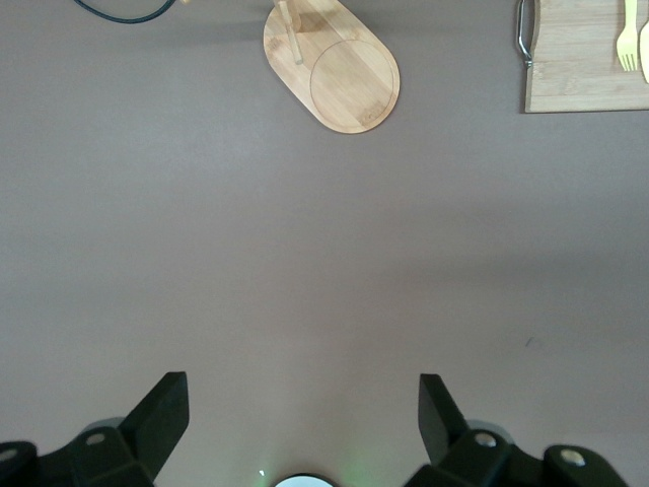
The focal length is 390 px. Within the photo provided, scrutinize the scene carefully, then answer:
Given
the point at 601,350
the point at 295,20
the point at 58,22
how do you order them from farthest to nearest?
the point at 601,350 > the point at 58,22 > the point at 295,20

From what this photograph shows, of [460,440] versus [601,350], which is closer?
[460,440]

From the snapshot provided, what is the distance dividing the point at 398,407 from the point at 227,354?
0.998 ft

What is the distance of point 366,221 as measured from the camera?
0.610m

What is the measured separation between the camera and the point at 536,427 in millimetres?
668

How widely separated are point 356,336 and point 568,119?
457 mm

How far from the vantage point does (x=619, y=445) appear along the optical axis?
66.9cm

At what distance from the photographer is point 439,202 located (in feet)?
1.967

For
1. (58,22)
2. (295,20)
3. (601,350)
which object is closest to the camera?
(295,20)

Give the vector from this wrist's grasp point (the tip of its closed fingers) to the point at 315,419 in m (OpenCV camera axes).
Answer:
(-0.010, 0.237, 0.518)

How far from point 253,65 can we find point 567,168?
490mm

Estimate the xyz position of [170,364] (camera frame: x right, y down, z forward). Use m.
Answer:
(-0.269, 0.201, 0.672)

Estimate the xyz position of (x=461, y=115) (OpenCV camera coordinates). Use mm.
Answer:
(196, -194, 573)

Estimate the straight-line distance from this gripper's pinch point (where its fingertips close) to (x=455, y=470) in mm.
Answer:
86

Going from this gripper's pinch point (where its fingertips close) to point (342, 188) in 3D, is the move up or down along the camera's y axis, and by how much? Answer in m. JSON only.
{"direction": "up", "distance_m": 0.153}

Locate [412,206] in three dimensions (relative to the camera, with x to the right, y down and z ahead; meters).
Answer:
(0.129, -0.063, 0.602)

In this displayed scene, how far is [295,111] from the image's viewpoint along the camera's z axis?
1.907 feet

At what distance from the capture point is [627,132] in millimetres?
568

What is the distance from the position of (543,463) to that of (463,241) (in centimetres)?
53.6

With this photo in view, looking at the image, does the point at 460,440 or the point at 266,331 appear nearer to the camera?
the point at 460,440

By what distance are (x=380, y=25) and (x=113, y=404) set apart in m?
0.761

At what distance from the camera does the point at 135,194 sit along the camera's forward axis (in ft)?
2.019

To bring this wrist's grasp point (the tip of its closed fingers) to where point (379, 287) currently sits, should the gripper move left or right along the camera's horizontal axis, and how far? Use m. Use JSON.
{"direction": "right", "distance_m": 0.094}

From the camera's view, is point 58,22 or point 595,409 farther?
point 595,409

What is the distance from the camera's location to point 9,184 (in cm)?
62.0

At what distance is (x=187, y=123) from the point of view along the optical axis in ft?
1.938

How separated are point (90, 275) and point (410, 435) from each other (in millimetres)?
606
